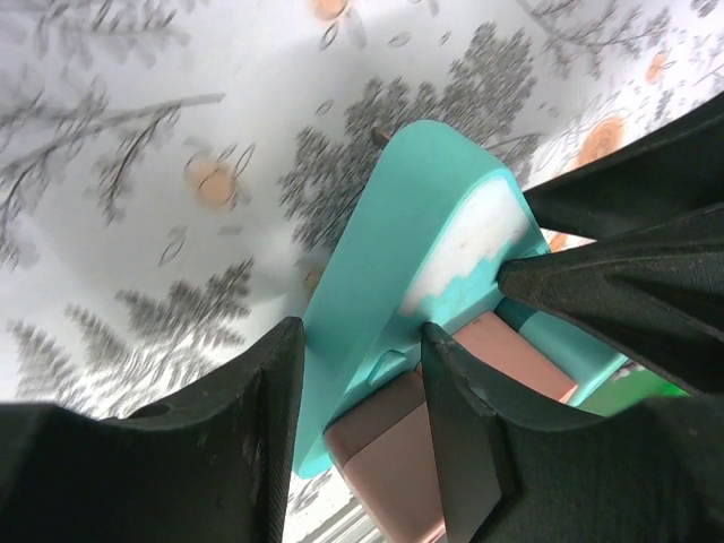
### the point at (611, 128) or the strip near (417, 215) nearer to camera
It's the strip near (417, 215).

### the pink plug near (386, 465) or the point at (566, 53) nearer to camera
It's the pink plug near (386, 465).

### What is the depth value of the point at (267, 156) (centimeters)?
Around 13.2 centimeters.

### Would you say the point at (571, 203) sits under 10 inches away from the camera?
yes

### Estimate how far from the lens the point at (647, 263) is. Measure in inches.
It's about 5.0 inches away.

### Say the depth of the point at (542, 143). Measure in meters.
Somewhere near 0.209 meters.

